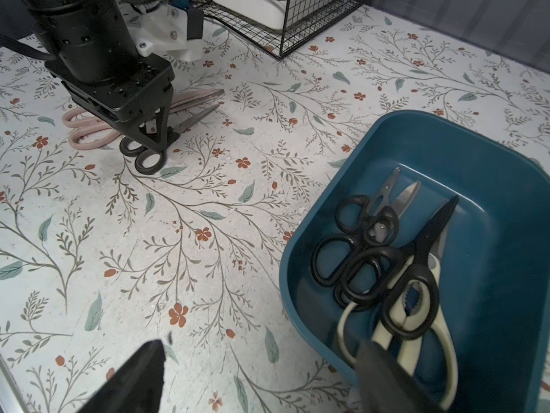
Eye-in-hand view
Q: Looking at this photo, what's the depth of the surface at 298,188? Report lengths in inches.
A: approximately 12.4 in
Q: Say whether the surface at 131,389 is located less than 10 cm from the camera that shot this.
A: yes
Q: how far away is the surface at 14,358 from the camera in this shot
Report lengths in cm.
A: approximately 21.7 cm
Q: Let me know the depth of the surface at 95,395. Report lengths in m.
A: approximately 0.068 m
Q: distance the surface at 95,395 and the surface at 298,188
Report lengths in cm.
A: approximately 26.6 cm
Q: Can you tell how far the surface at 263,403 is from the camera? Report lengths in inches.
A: approximately 8.4 in
